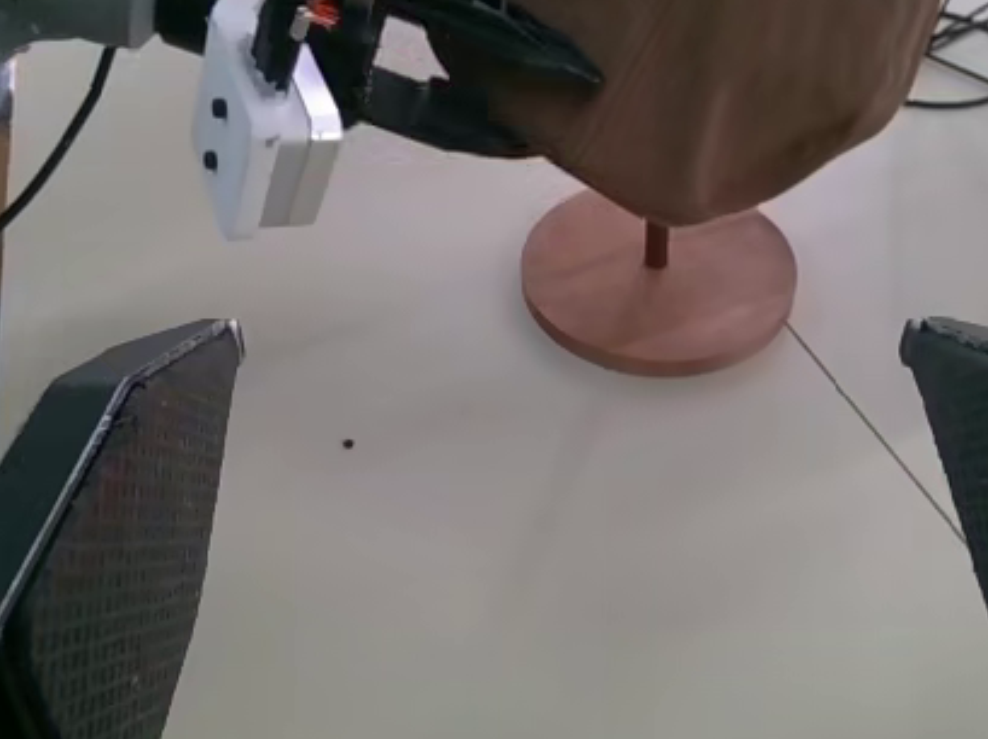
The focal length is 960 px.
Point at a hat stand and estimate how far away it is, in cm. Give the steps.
Location: (638, 298)
Endpoints: (523, 272), (791, 304)
Span in the image = √((791 − 523)² + (304 − 272)²) = 270 px
Actual span ≈ 13.5 cm
Distance = focal length × actual span / span in the image = 960 × 13.5 / 270 = 48.0 cm
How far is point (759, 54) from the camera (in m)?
0.327
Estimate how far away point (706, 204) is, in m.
0.361
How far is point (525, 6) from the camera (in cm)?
33.0
